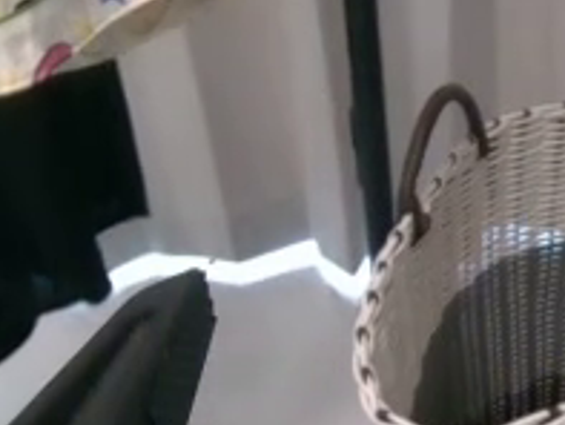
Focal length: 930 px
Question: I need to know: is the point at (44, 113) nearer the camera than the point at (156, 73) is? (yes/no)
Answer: yes

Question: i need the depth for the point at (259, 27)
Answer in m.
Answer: 1.37m or so.

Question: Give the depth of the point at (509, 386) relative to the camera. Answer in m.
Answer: Approximately 0.92m.

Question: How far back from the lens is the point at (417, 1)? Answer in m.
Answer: Roughly 1.36m.

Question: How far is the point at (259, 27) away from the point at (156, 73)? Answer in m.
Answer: Best guess: 0.16m.

